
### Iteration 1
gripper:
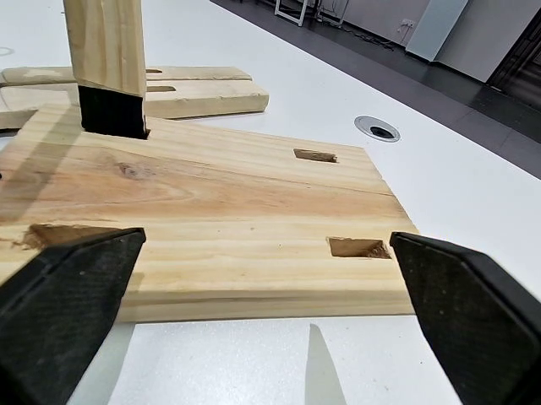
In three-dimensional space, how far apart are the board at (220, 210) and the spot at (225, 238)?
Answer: Around 0.7 inches, point to point.
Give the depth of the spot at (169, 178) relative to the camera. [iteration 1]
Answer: Estimated at 5.7 inches.
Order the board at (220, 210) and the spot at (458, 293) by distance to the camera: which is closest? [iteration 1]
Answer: It looks like the spot at (458, 293) is nearer.

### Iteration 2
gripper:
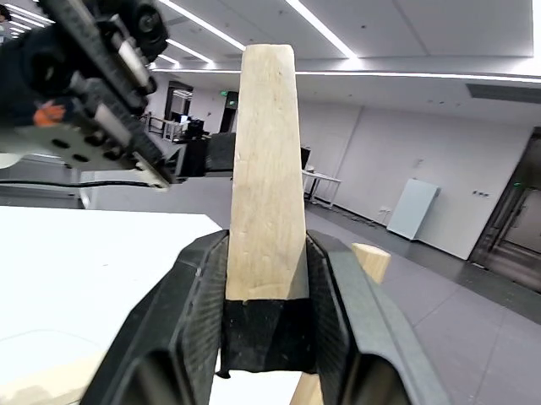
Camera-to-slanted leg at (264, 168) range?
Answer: Around 4.0 inches.
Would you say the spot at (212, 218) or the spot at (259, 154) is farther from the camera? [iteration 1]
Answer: The spot at (259, 154) sits farther back.
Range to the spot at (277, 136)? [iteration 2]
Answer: Roughly 4.3 inches.

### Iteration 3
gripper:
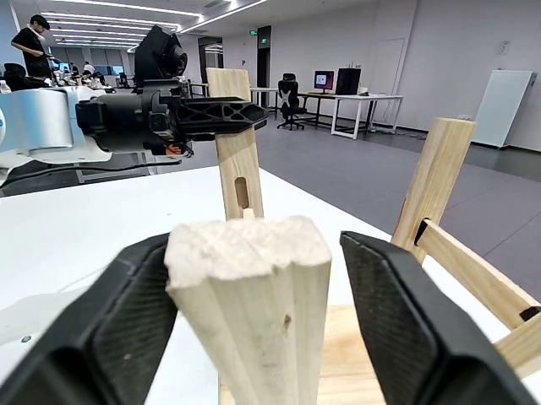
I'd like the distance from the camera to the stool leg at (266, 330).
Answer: The stool leg at (266, 330) sits about 3.4 inches away.
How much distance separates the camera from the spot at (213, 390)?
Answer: Somewhere near 9.6 inches.
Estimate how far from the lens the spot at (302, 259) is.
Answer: Estimated at 3.0 inches.
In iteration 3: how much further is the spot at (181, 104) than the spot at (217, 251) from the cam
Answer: The spot at (181, 104) sits 5.0 inches further back.

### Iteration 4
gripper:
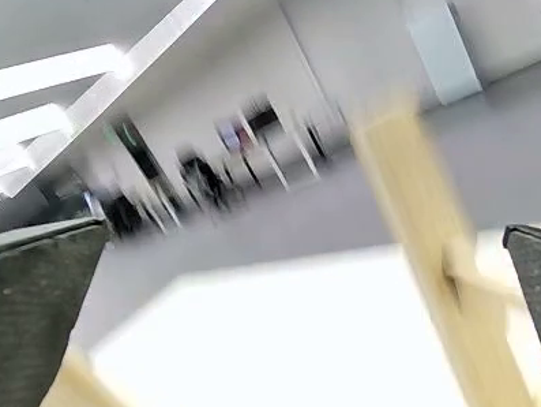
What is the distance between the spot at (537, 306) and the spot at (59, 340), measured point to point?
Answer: I get 3.7 inches.
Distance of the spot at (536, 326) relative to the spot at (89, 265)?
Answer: About 3.7 inches apart.
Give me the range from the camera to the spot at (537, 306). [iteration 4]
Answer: Depth: 3.1 inches.
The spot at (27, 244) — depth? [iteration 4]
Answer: Somewhere near 3.0 inches.
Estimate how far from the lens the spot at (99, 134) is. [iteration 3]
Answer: Maybe 8.2 inches.
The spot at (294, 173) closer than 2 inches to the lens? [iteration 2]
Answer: No.
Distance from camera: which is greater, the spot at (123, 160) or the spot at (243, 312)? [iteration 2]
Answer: The spot at (123, 160) lies farther out.
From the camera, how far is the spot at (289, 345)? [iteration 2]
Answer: It's 3.1 inches away.
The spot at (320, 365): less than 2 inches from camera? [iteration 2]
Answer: No.
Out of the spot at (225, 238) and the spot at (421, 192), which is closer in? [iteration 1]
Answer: Going with the spot at (225, 238).
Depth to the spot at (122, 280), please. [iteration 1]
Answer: I'd estimate 3.2 inches.
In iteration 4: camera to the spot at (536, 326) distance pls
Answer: About 3.2 inches from the camera.
